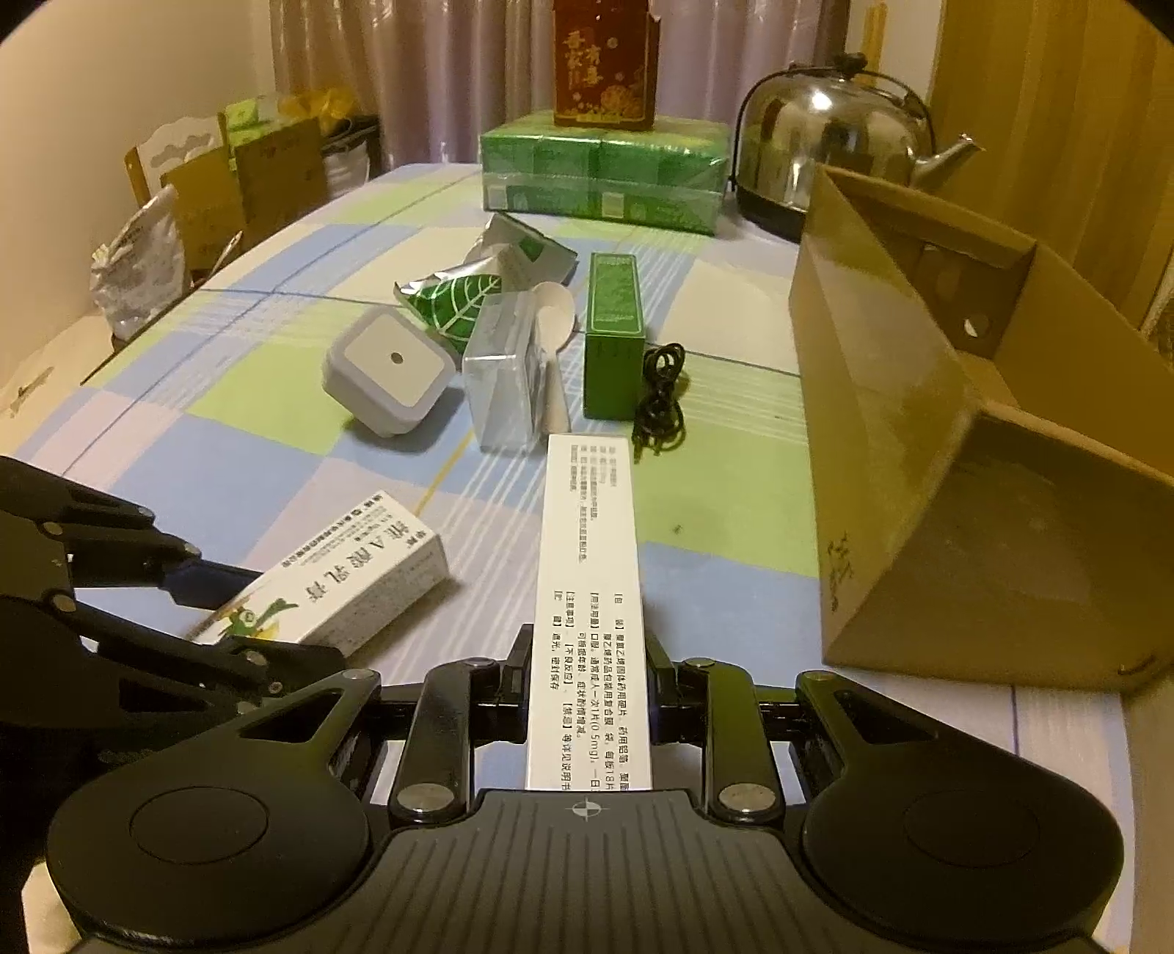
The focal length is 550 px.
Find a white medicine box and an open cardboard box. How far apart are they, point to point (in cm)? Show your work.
White medicine box: at (591, 588), depth: about 11.6 cm
Open cardboard box: at (954, 456), depth: about 12.2 cm
Gap across the image: about 10.2 cm
Depth gap = 12.2 - 11.6 = 0.6 cm
Total distance = sqrt(gap across the image^2 + depth gap^2) = sqrt(10.2^2 + 0.6^2) = 10.2 cm
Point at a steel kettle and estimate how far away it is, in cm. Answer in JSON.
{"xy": [830, 140], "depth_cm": 45.7}
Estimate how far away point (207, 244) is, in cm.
96.8
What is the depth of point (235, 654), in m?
0.132
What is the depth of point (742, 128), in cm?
53.9
